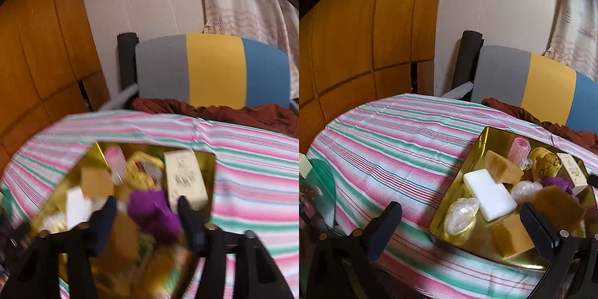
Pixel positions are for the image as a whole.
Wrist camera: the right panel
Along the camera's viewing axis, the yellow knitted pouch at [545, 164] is 21.9 centimetres out.
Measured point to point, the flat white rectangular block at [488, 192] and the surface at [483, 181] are 2.6 centimetres apart.
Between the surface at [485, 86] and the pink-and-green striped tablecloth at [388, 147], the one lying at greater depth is the surface at [485, 86].
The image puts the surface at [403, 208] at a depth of 21.4 centimetres.
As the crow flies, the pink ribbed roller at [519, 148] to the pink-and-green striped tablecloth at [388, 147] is 31.1 centimetres.
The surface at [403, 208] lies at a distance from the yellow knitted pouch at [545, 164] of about 26.7 centimetres.
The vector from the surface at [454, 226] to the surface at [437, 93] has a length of 149.3 centimetres.
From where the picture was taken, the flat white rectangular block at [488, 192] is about 21.2 centimetres away.
